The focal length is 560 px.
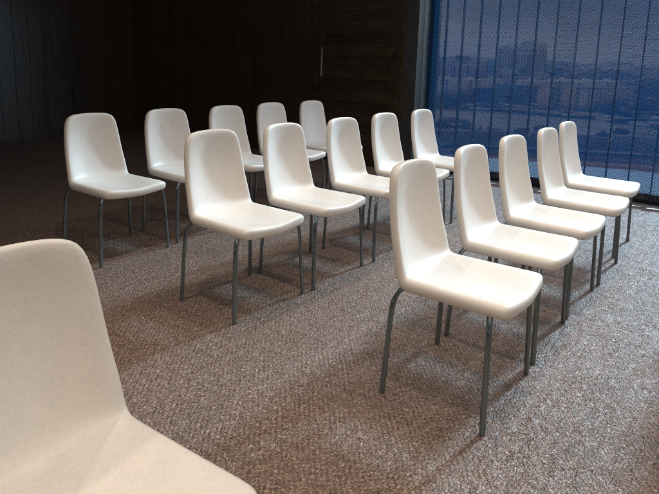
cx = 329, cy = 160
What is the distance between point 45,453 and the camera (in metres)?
1.16

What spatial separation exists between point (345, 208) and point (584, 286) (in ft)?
5.02

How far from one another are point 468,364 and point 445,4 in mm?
4905

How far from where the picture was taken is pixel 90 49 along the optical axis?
908 centimetres

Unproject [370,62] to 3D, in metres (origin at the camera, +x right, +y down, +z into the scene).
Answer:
(0.51, -1.21, 6.98)

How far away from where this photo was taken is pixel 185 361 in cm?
242

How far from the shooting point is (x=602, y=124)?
18.5 feet

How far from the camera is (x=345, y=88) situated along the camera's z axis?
7248 mm

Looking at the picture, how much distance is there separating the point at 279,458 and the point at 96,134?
8.86ft

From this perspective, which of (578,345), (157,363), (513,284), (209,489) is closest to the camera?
(209,489)

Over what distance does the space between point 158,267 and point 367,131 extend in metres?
4.07

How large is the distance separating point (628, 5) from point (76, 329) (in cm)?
567

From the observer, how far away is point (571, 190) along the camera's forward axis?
3857 millimetres

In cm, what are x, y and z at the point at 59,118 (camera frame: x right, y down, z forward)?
(-422, -65, 881)

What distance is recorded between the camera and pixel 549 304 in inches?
123

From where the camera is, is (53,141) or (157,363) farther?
(53,141)

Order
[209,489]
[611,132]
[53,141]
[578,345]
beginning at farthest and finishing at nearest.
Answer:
[53,141], [611,132], [578,345], [209,489]

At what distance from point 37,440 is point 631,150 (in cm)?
564

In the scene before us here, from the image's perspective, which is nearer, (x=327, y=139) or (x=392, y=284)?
(x=392, y=284)

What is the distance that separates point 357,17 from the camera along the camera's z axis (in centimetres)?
701

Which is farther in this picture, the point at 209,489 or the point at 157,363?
the point at 157,363

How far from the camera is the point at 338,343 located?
8.59 feet

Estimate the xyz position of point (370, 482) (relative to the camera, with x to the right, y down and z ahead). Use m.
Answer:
(0.13, 1.00, 1.75)
